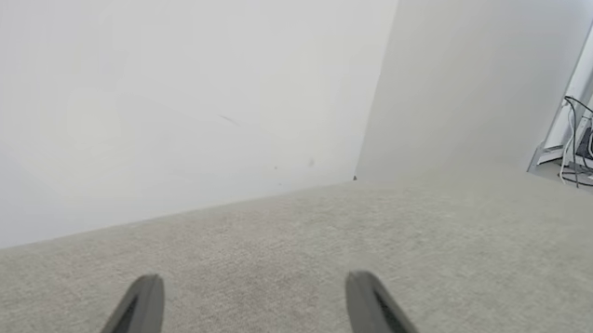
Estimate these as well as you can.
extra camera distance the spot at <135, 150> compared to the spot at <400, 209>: 2.7 inches
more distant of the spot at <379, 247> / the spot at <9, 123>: the spot at <9, 123>
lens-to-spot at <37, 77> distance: 13.5 inches
